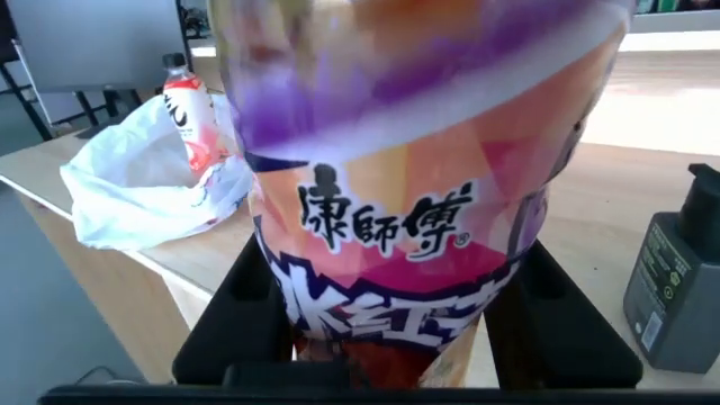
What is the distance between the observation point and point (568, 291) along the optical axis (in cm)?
8.1

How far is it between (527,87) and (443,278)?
0.04 metres

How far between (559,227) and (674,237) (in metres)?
0.17

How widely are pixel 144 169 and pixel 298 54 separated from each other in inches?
25.19

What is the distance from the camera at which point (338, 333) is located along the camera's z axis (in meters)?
0.08

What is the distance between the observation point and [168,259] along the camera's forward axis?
1.514ft

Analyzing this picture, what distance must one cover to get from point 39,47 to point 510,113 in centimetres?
132.3

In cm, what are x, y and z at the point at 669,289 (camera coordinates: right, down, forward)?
(20.4, 5.8, 23.8)

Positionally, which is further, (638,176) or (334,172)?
(638,176)

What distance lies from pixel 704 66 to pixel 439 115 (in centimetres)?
58.6

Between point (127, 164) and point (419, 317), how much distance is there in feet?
2.05

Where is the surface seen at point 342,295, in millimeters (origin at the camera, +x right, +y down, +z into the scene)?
(-3, 18, 71)

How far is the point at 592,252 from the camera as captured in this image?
0.37 meters

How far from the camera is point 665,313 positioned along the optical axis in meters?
0.24

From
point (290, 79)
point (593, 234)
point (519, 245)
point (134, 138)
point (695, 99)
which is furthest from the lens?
point (134, 138)

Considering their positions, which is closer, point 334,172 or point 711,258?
point 334,172

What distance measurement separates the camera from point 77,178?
51.3 cm

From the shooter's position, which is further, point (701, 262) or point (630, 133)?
point (630, 133)

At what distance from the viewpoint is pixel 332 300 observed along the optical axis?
0.238ft

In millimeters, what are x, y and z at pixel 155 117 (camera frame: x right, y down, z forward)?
(-331, -136, 592)

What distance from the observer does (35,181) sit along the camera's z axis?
74.9cm

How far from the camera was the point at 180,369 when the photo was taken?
0.07 meters

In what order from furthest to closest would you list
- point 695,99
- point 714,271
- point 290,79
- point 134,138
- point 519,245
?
point 134,138 → point 695,99 → point 714,271 → point 519,245 → point 290,79
